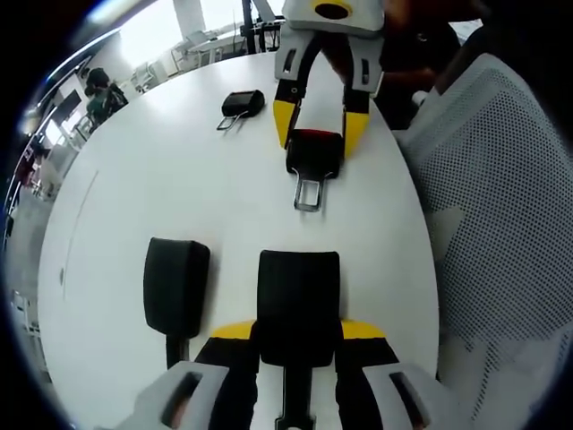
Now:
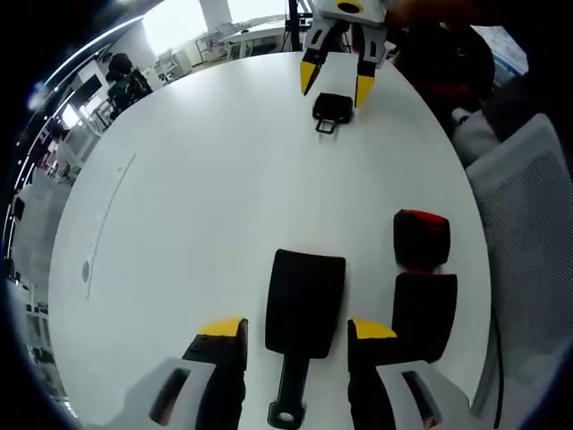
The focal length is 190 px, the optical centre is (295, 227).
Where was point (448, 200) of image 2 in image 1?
[362, 172]
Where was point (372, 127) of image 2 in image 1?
hidden
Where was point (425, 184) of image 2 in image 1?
hidden
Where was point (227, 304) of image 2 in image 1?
[137, 286]
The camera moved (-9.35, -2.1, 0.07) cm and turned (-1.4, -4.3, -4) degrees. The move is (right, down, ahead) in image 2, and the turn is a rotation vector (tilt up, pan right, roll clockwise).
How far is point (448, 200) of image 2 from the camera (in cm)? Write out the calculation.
Match in image 1: (362, 172)
Lens distortion: too large to triangulate
Depth ≈ 16.5 cm
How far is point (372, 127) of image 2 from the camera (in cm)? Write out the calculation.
Match in image 1: hidden, so can't triangulate
Depth ≈ 21.2 cm
